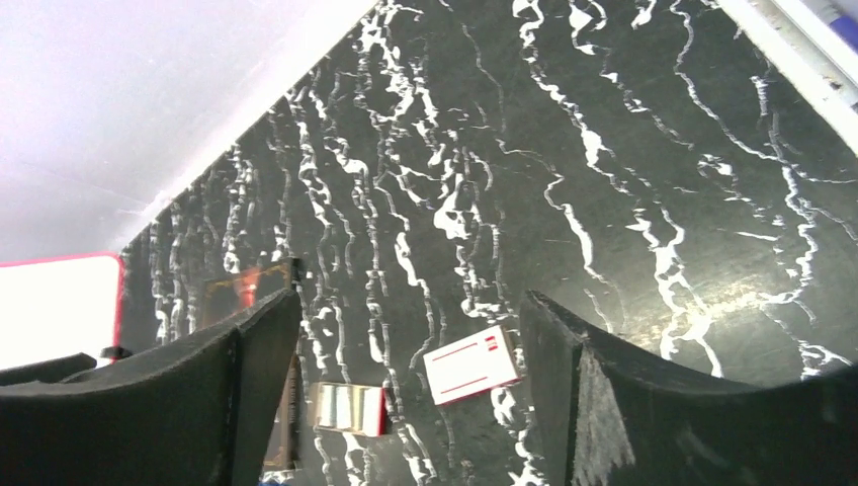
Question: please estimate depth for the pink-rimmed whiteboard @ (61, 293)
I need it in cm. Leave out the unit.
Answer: 59.5

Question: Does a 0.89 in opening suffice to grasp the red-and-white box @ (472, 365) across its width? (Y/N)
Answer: N

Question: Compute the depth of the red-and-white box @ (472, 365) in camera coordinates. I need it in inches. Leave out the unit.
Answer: 12.5

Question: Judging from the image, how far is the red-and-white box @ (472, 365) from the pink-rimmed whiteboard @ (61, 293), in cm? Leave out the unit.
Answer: 60.4

